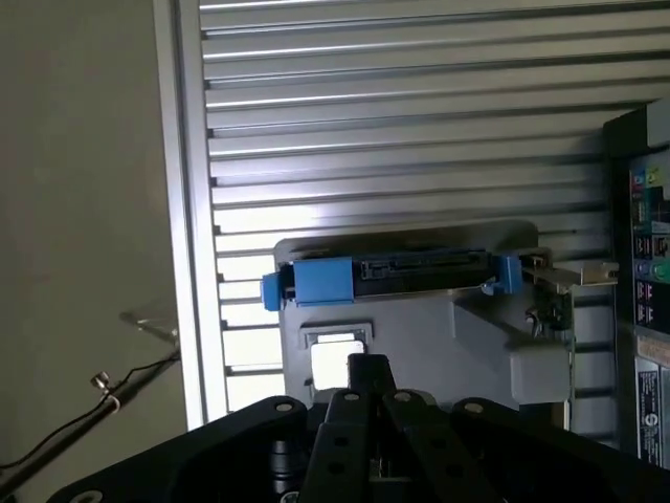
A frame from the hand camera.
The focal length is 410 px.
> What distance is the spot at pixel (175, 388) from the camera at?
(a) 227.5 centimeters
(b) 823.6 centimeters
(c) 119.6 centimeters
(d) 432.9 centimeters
(c)
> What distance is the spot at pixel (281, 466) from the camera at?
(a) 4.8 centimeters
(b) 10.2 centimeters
(b)
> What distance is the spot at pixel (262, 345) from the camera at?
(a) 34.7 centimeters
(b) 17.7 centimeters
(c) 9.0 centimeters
(a)
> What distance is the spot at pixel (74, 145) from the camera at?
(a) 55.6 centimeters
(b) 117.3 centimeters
(b)
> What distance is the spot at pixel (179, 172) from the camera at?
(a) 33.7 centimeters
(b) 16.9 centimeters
(a)
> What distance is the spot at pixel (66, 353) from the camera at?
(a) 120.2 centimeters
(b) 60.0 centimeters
(a)
